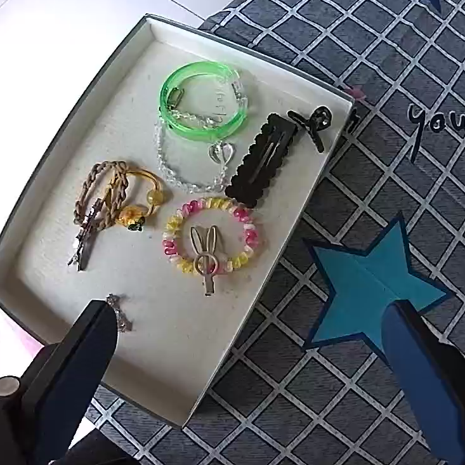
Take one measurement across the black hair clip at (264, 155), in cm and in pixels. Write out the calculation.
Real size ≈ 7.9 cm
Edges: (238, 201), (286, 119)
Size in pixels = √((286 - 238)² + (201 - 119)²) = 95 px
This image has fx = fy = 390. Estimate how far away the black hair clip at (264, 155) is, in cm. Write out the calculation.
Depth = focal length × real size / size in pixels = 390 × 7.9 / 95 = 32.4 cm
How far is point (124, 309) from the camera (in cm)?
29.3
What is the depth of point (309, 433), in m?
0.273
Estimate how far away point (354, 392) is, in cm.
28.0
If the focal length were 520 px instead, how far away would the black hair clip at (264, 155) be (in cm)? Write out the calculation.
Depth = focal length × real size / size in pixels = 520 × 7.9 / 95 = 43.2 cm
